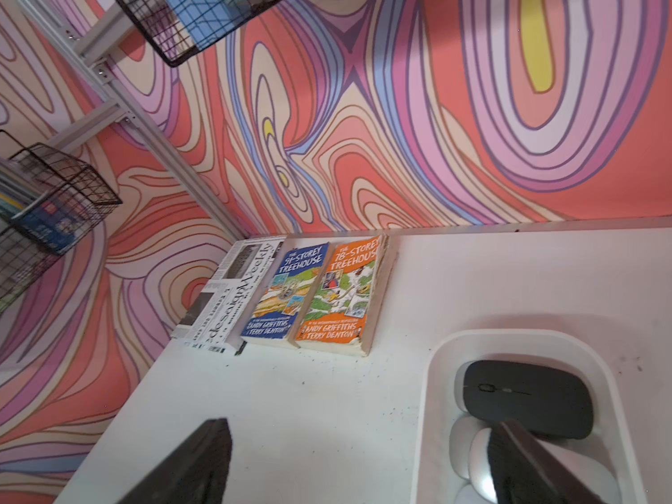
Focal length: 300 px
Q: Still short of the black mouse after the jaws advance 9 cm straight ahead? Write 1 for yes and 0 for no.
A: 1
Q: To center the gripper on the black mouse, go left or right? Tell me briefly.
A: That's right.
